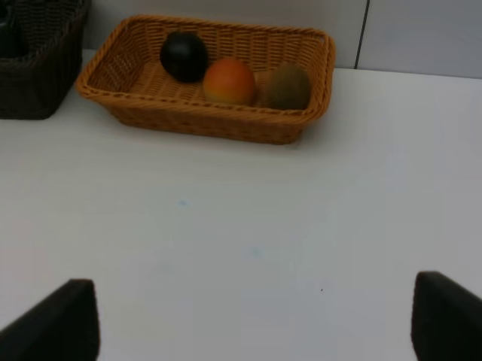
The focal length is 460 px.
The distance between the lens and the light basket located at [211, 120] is 0.525 meters.
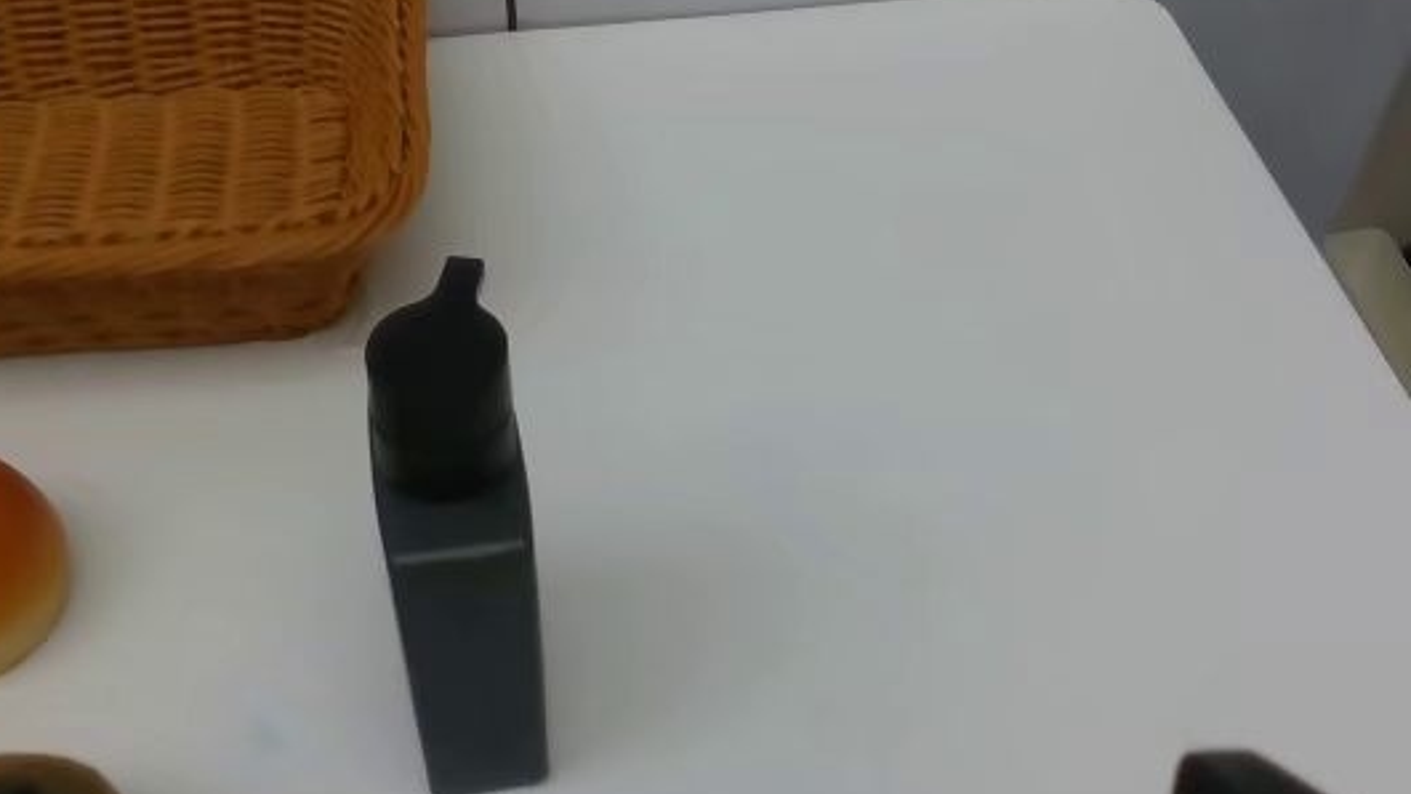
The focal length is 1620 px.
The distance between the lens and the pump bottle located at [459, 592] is 0.364 meters.
